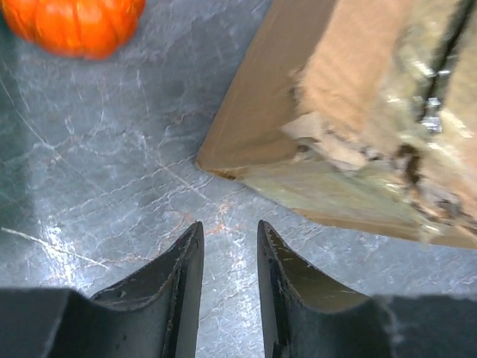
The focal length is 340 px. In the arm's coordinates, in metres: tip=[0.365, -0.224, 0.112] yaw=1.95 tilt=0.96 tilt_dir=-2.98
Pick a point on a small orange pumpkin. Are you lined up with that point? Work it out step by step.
Small orange pumpkin: pixel (76, 19)
Where the gripper would land if it went straight down: (190, 223)
Gap right in the image ≈ -0.071 m
Gap up in the image ≈ 0.109 m
Image right, in the arm's axes = (cos(yaw), sin(yaw)) = (cos(1.95), sin(1.95)) = (-0.370, 0.929)
Image up, in the arm's axes = (-sin(yaw), cos(yaw)) = (-0.929, -0.370)
Move = gap right × image right + gap up × image up = -0.071 × (-0.370, 0.929) + 0.109 × (-0.929, -0.370) = (-0.075, -0.106) m
Goal = tip + move = (0.365, -0.224) + (-0.075, -0.106) = (0.290, -0.330) m
Distance to move = √((-0.075)² + (-0.106)²) = 0.130 m
Lined up (within 0.02 m)? 0.130 ≥ 0.02, so no
